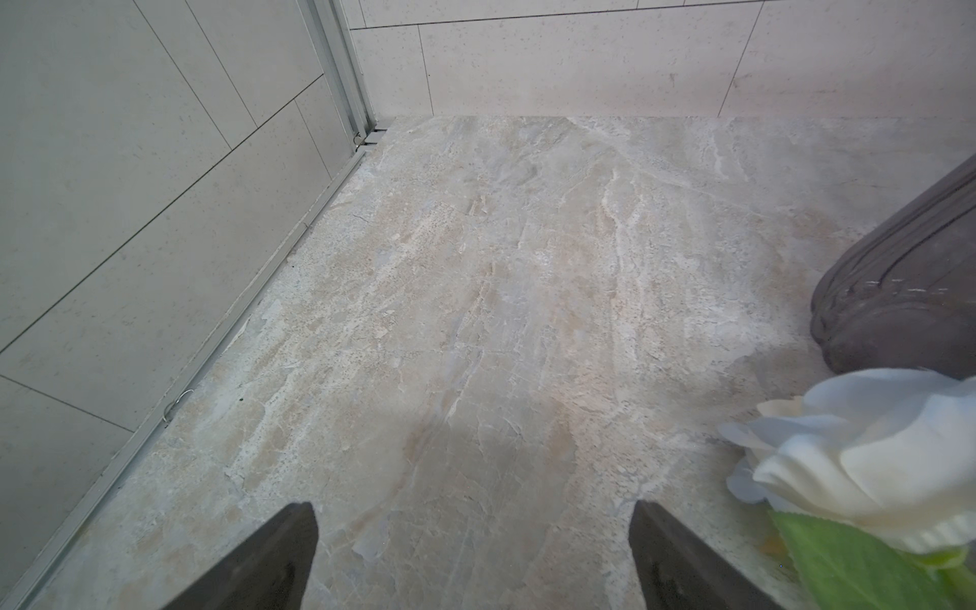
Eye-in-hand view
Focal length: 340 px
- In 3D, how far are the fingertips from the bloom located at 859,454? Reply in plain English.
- Straight-line range from the fingertips to the bloom located at 859,454: 4.7 inches.
